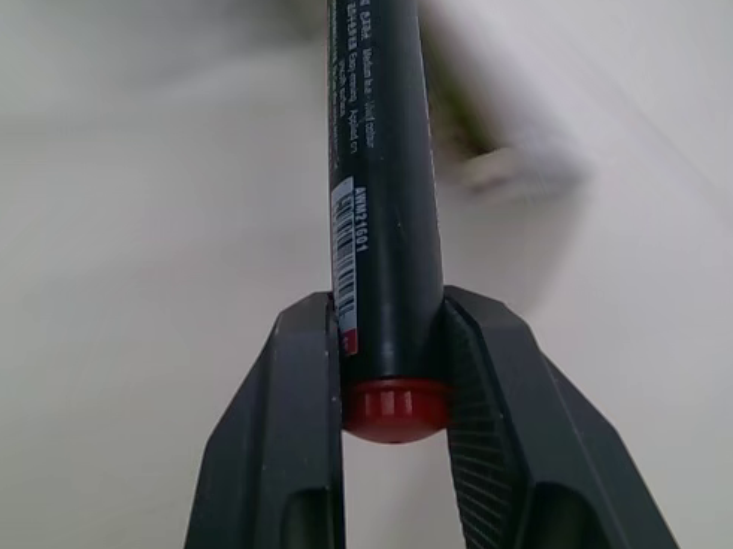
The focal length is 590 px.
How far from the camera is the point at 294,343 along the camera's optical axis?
0.251ft

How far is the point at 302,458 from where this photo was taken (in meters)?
0.06

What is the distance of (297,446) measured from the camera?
0.06 metres

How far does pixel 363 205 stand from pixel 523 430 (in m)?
0.05

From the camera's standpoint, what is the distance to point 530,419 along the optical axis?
64 millimetres

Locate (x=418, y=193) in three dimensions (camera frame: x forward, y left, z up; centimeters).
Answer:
(9.8, -0.8, 1.3)

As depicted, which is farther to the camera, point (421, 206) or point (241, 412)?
point (421, 206)

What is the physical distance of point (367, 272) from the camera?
9.0 cm

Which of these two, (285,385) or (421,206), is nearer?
(285,385)

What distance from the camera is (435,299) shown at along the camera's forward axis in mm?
91

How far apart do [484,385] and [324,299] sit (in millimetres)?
31

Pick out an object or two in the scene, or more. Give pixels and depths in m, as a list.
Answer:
- red marker (369, 145): 0.099 m

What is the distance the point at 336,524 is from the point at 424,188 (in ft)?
0.19

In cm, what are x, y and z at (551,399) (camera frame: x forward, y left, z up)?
(6.7, -2.1, -1.4)

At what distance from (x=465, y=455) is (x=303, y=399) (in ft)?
0.08

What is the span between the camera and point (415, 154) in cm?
10.1

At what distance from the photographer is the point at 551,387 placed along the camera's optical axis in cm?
6.9
